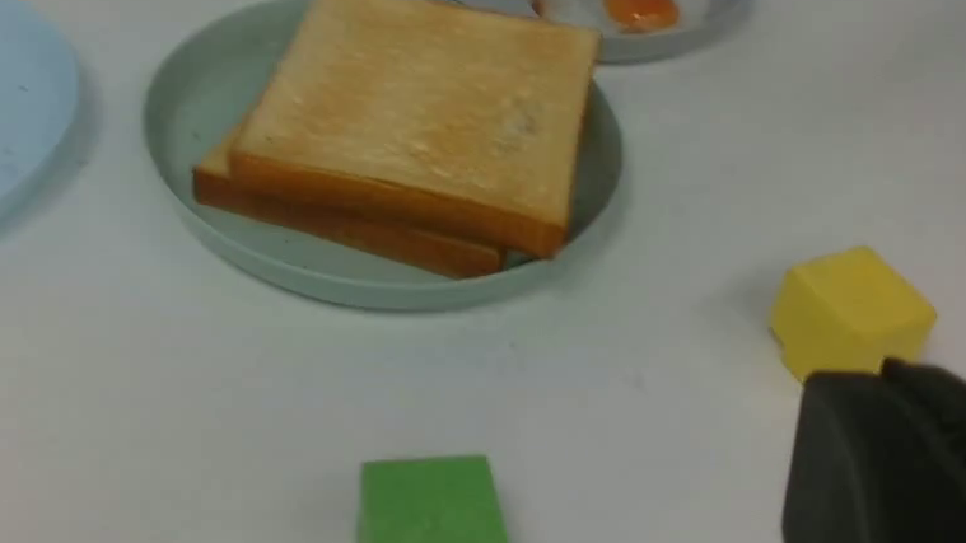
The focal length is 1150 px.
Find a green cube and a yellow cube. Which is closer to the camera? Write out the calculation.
Green cube: at (432, 528), depth ≈ 28.0 cm
Yellow cube: at (849, 308), depth ≈ 36.1 cm
Depths: 28.0 < 36.1
Closer to the camera: green cube
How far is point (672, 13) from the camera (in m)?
0.543
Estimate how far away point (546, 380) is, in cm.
37.1
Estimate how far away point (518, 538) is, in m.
0.326
